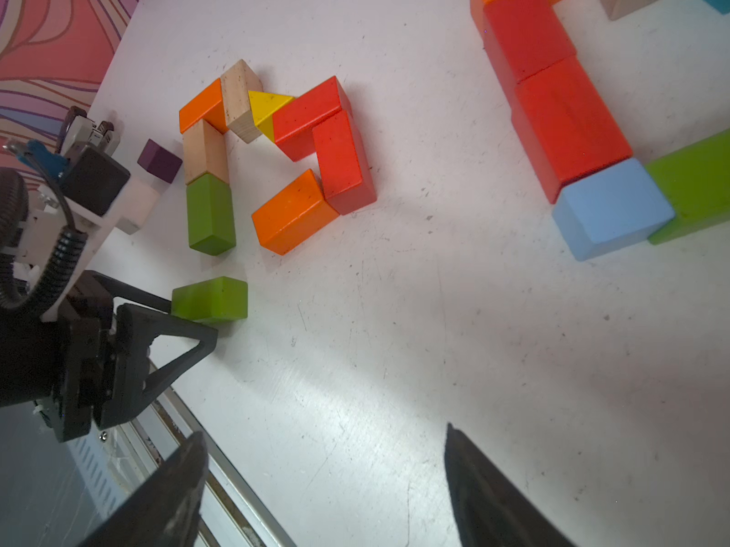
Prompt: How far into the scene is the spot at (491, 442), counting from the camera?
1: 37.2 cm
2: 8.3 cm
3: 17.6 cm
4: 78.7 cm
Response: 3

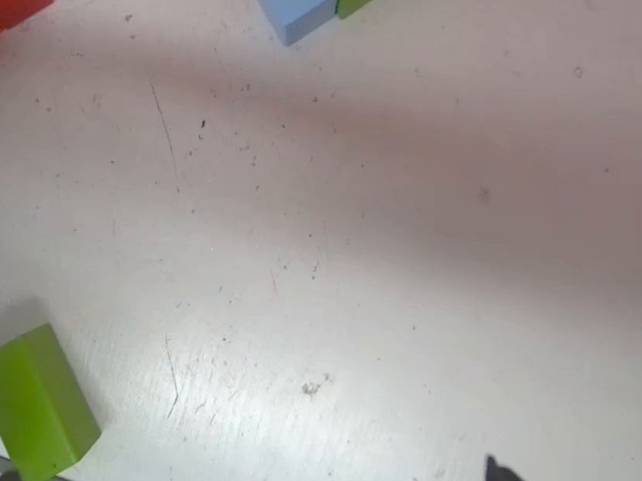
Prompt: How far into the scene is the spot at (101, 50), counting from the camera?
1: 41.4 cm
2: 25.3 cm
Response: 2

